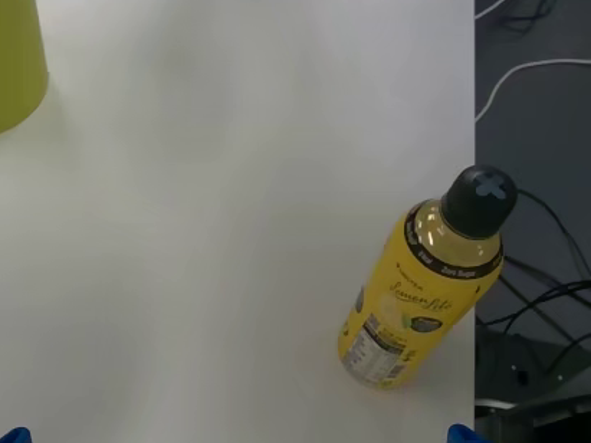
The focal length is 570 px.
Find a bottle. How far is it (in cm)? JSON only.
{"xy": [432, 268], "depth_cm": 29.6}
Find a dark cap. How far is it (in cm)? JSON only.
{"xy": [479, 200], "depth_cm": 26.6}
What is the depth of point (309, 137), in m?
0.563
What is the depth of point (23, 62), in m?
0.511
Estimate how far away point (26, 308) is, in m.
0.450
